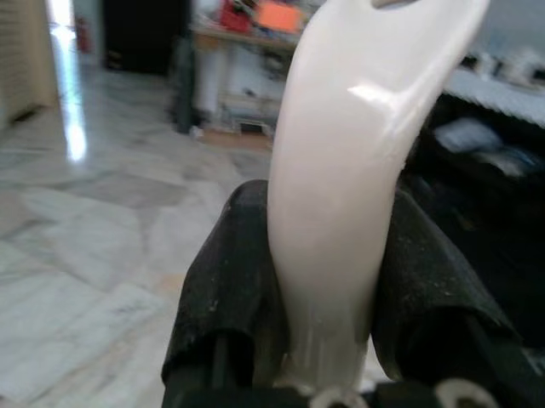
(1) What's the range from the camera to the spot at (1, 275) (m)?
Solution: 1.048 m.
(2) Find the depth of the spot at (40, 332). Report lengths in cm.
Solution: 91.0 cm.
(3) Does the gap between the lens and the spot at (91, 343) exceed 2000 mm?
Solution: No.
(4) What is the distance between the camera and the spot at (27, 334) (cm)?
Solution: 90.3 cm.
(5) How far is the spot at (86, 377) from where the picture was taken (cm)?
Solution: 84.2 cm.
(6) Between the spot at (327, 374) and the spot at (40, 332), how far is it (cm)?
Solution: 109.7 cm.
